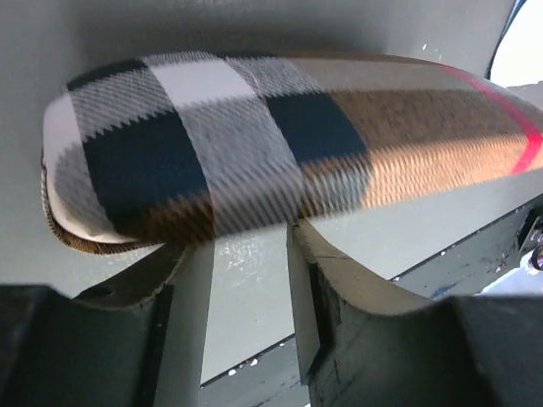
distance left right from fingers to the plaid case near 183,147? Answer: Left: 1.6 centimeters.
